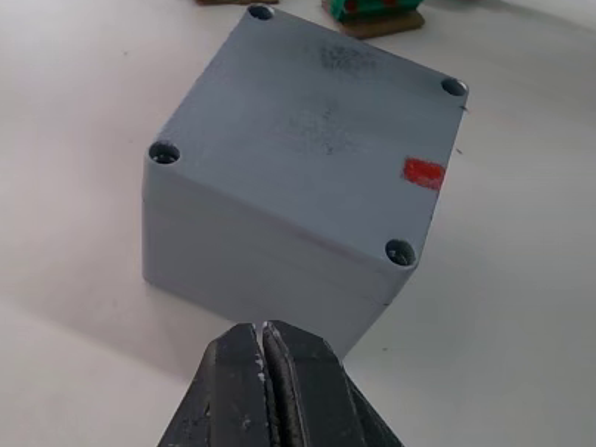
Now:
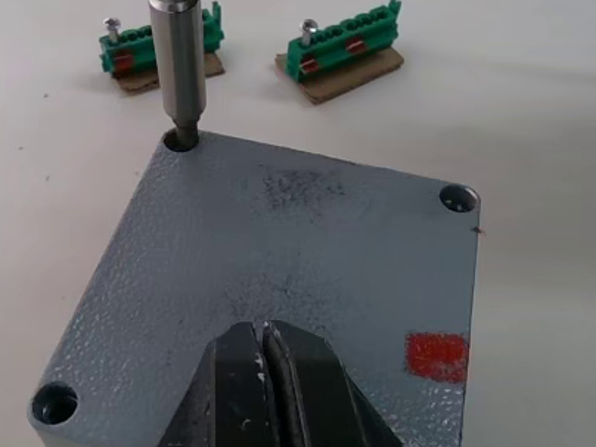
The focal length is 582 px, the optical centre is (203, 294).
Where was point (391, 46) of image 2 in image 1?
[416, 9]
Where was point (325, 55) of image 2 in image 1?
[364, 2]
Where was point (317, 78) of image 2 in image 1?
[354, 21]
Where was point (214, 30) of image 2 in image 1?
out of view
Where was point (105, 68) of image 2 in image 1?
out of view
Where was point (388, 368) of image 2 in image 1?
[390, 172]
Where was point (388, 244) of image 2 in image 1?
[401, 104]
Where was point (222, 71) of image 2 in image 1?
[276, 1]
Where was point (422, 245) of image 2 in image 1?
[424, 110]
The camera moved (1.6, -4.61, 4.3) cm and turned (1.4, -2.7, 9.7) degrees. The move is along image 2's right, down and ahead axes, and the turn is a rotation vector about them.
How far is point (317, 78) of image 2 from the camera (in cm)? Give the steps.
Same point in image 1: (354, 21)
Lens distortion: small
Corrected for the turn = (354, 21) rotated by (-1.4, 2.7, -9.7) degrees = (334, 11)
Parallax in y = 11 - 78 = -67 px
Pixels from centre = 11 - 294 = -283 px
Depth = (focal length · move down - pixels from centre · move ahead) / parallax = (582 · (-4.61) - (-283) · 4.3) / (-67) = (-2683.02 - (-1216.9)) / (-67) = -1466.12 / (-67) = 21.9 cm
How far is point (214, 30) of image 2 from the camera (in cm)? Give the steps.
Same point in image 1: out of view, so can't triangulate
Depth by eye ≈ 21.1 cm
